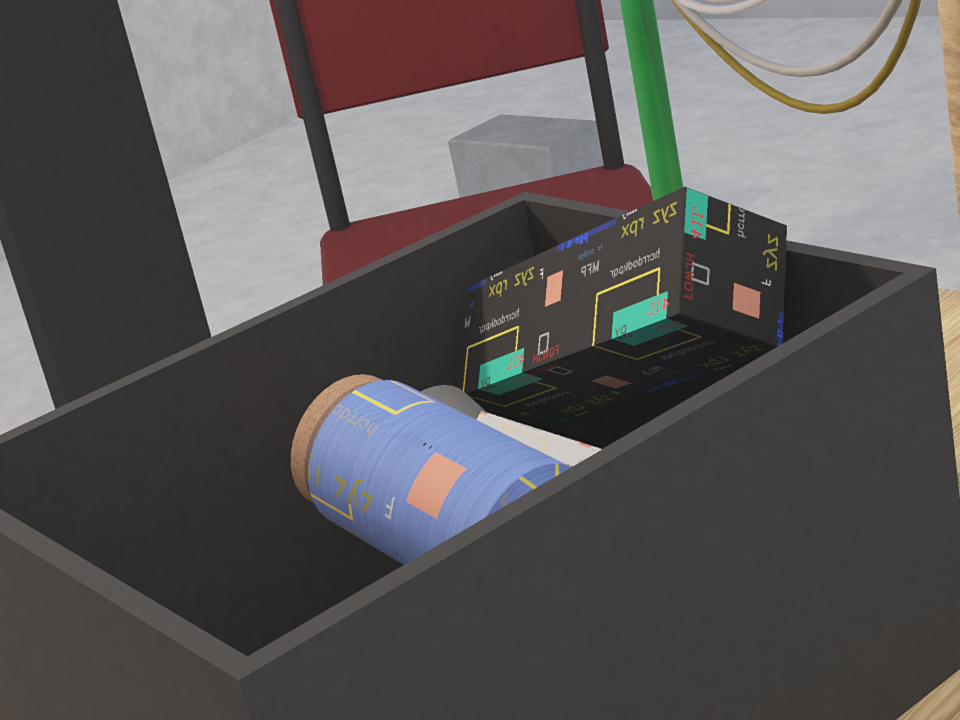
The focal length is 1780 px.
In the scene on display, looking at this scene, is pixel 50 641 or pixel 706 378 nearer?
pixel 50 641

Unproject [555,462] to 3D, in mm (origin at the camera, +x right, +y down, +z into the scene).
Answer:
(34, 46, 801)

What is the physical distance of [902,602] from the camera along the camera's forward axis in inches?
34.60

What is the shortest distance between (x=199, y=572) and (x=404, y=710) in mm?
303

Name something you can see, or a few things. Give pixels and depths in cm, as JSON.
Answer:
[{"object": "box", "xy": [627, 309], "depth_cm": 88.4}]

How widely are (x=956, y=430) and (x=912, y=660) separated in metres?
0.296

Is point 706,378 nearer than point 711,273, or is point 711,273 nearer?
point 711,273

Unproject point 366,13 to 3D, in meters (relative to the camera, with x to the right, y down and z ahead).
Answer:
(-0.146, -0.447, 2.303)

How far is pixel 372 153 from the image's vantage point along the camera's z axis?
4379 mm

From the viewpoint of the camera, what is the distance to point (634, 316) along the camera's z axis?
0.877 metres

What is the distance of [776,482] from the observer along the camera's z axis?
2.624 ft

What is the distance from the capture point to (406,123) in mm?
4569

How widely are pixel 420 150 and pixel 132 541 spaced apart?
344.2cm

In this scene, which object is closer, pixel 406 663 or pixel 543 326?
pixel 406 663

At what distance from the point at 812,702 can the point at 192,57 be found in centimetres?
390.3

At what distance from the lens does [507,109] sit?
14.767 feet

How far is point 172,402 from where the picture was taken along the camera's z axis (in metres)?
0.931

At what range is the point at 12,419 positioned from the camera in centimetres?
325.6
